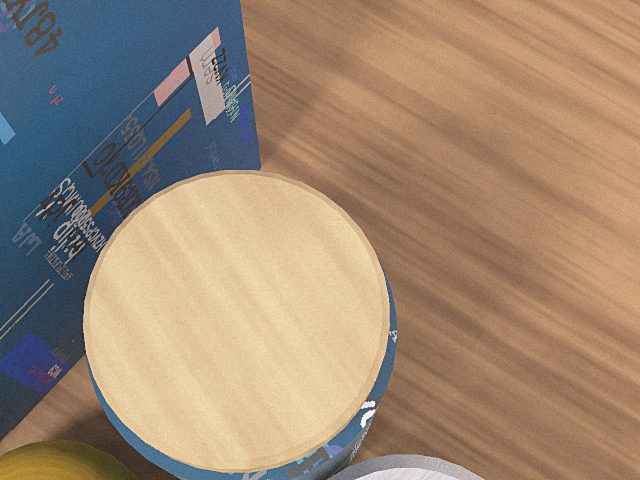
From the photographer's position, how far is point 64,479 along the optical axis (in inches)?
13.10

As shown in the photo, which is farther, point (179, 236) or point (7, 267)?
point (7, 267)

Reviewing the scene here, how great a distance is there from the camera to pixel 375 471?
28.4 centimetres

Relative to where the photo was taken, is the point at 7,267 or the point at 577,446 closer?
the point at 7,267

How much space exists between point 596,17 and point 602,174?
7.1 centimetres

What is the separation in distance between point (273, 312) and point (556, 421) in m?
0.183

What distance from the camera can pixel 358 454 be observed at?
393 millimetres

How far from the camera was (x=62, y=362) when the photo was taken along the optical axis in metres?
0.387

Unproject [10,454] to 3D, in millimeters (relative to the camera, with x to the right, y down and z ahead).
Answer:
(-102, 71, 347)

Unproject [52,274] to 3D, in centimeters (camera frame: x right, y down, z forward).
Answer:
(-8.2, 1.1, 32.2)

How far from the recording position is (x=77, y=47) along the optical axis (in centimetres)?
24.1

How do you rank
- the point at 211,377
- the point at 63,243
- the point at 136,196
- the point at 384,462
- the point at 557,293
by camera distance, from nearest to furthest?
the point at 211,377
the point at 384,462
the point at 63,243
the point at 136,196
the point at 557,293

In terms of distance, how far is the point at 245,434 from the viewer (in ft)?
0.806

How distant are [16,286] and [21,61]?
3.86 inches

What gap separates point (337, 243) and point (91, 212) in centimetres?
9.1

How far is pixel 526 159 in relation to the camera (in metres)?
0.428

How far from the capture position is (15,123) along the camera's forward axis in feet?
0.793
